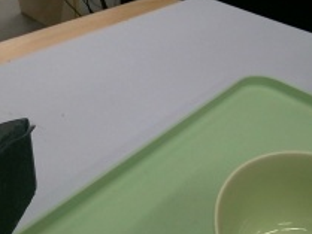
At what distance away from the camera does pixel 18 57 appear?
1.421 feet

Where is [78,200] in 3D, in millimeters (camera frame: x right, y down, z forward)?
(-56, 60, 233)

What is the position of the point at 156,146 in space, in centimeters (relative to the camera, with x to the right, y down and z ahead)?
(0.0, 2.6, 28.5)

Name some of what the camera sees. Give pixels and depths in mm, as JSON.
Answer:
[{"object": "bowl", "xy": [293, 230], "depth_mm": 232}]

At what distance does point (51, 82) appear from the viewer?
360mm

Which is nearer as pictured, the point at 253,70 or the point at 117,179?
the point at 117,179

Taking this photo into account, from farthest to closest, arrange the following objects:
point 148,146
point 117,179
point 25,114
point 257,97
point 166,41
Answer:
point 166,41 > point 257,97 > point 25,114 > point 148,146 > point 117,179

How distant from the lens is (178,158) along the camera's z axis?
0.922 feet

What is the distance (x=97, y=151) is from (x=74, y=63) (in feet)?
0.520

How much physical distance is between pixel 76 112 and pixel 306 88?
268 millimetres

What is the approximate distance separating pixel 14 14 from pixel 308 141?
1.937 metres

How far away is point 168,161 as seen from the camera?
27.7cm

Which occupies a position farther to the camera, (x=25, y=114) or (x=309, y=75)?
(x=309, y=75)

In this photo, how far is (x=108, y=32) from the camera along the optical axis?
473 millimetres

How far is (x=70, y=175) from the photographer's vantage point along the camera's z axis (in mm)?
259

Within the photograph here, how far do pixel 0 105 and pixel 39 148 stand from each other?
80mm

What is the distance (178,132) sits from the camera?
0.304 metres

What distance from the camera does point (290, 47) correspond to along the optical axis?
1.562 feet
